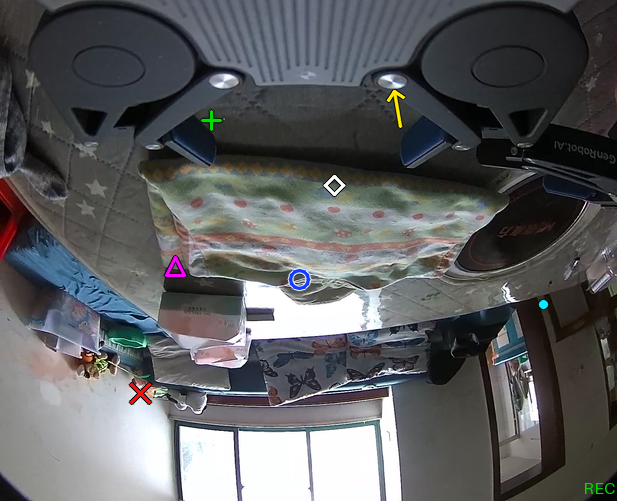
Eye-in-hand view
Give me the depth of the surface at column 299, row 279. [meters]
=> Approximately 0.311 m
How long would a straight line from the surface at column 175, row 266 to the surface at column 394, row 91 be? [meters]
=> Approximately 0.286 m
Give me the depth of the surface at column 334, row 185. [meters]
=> Approximately 0.196 m
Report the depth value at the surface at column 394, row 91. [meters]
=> Approximately 0.061 m
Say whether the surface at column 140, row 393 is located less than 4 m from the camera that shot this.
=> Yes
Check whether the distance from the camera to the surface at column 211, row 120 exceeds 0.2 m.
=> No
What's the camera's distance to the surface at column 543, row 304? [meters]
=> Approximately 2.015 m
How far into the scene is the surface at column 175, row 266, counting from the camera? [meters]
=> Approximately 0.285 m
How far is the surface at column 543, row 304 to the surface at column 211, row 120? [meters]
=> Approximately 3.054 m
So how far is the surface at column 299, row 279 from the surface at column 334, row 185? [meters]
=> Approximately 0.144 m
